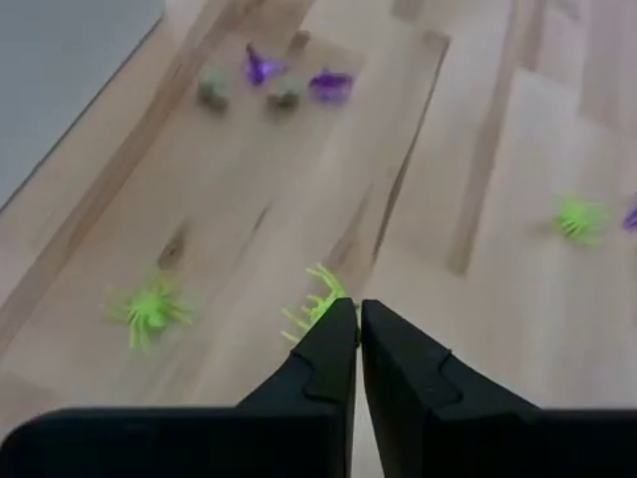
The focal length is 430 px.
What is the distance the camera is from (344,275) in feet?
0.636

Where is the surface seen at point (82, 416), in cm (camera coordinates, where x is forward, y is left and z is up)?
(3.5, 1.9, -1.4)

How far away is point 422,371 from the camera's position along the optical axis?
6.8 cm

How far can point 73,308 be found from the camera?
0.557ft

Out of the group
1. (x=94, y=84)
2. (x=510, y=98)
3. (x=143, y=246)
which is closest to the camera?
(x=143, y=246)

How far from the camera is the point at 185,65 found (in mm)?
229

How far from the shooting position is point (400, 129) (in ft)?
0.768

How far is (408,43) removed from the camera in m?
0.264

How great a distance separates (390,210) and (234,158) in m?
0.081

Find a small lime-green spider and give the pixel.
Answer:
(319, 306)

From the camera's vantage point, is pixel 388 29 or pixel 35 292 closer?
pixel 35 292

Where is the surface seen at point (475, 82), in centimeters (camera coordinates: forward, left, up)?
(25.9, -9.5, 9.4)

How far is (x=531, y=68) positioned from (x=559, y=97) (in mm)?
26

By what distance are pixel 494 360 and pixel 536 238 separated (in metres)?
0.071

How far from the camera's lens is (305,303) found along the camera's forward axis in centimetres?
18.6

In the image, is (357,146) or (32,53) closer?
(32,53)

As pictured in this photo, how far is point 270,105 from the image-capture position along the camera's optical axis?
0.227m

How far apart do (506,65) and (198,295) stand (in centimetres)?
23.2
